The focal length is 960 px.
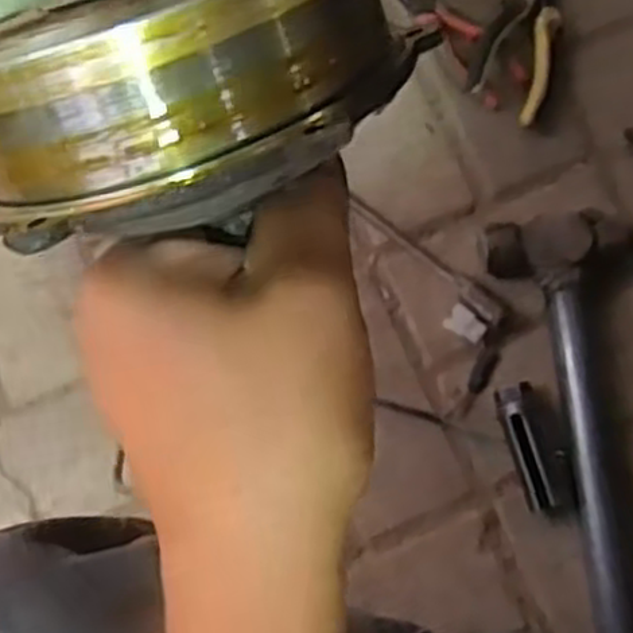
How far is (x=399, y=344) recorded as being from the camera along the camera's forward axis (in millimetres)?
716

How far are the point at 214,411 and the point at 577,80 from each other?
62.6cm

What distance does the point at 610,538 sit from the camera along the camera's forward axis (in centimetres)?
66.5

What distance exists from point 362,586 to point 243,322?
510 mm

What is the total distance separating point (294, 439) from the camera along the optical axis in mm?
213

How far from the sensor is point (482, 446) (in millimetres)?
699

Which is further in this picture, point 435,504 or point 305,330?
point 435,504

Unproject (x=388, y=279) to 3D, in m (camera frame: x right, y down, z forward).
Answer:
(0.055, -0.028, 0.720)

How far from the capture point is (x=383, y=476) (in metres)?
0.690

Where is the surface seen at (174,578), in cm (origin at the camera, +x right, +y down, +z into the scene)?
(-3.2, 6.0, 22.1)

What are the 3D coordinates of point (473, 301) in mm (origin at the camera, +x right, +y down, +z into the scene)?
(117, -12, 705)

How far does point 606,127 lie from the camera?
2.449 feet

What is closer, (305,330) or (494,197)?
(305,330)

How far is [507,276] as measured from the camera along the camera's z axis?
70.8cm

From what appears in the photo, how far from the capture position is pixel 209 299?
21.7 cm

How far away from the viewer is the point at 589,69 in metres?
0.754

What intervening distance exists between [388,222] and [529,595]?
29.1cm

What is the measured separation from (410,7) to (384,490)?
373mm

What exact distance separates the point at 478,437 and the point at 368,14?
0.522 meters

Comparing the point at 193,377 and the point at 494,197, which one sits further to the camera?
the point at 494,197
